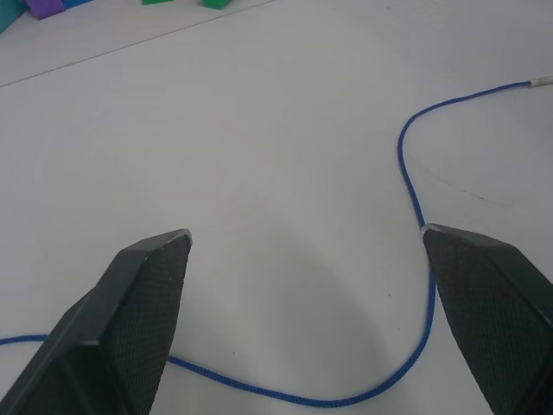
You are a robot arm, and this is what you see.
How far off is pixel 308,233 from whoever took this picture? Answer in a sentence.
Pixel 308,233 lies at roughly 168 mm from the camera.
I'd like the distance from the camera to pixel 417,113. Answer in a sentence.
The camera sees pixel 417,113 at a depth of 215 mm.
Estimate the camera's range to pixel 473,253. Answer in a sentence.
In this image, the depth of pixel 473,253 is roughly 76 mm.
